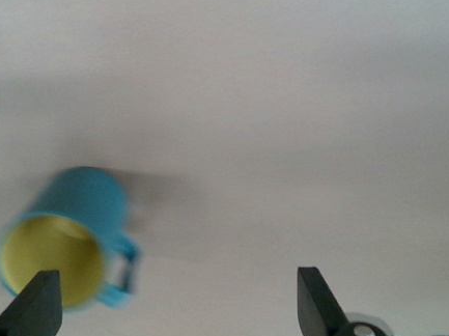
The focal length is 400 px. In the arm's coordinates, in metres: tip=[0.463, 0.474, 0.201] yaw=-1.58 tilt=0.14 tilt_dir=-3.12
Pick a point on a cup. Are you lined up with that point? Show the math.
Cup: at (69, 231)
Going straight down, the gripper lands at: (190, 141)
Offset right in the image ≈ -0.102 m
Offset up in the image ≈ -0.068 m
Image right, in the arm's axes = (cos(yaw), sin(yaw)) = (cos(-1.58), sin(-1.58)) = (-0.009, -1.000)
Image up, in the arm's axes = (-sin(yaw), cos(yaw)) = (1.000, -0.009)
Move = offset right · image right + offset up · image up = -0.102 · (-0.009, -1.000) + (-0.068) · (1.000, -0.009) = (-0.067, 0.103) m
New position = tip + move = (0.463, 0.474) + (-0.067, 0.103) = (0.396, 0.577) m
Distance to move = √((-0.067)² + 0.103²) = 0.123 m
Lined up (within 0.02 m)? 0.123 ≥ 0.02, so no
